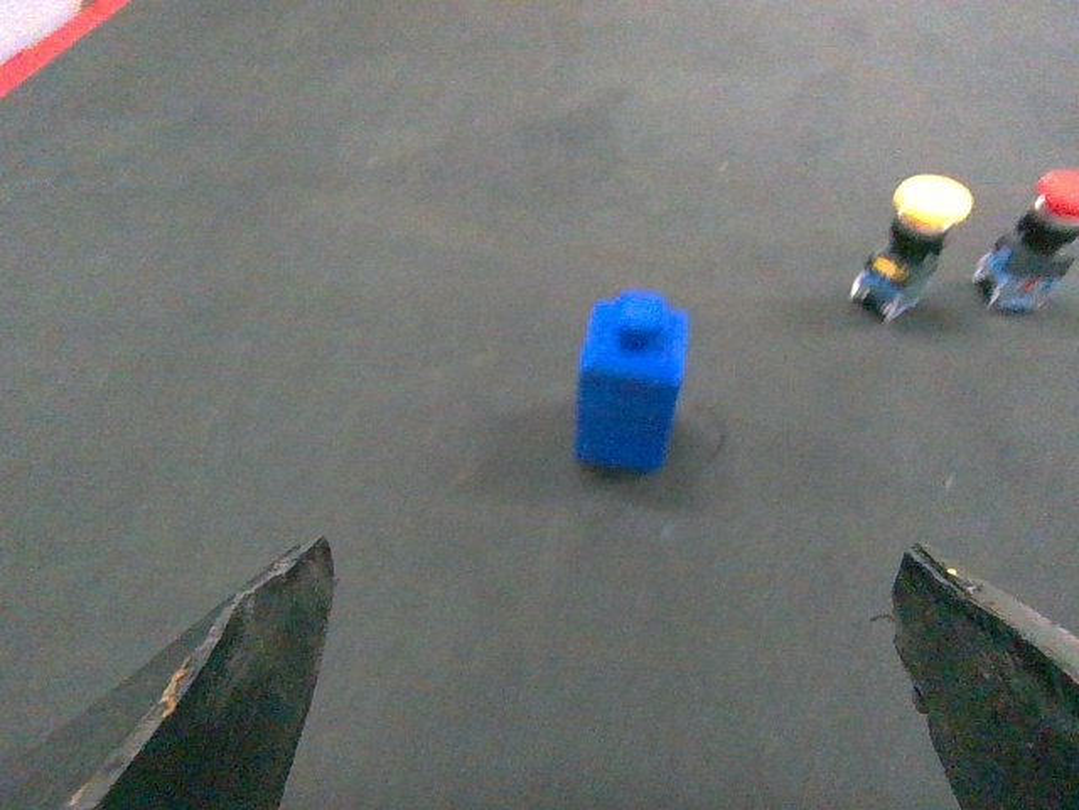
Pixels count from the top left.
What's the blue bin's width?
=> About 4.3 cm.
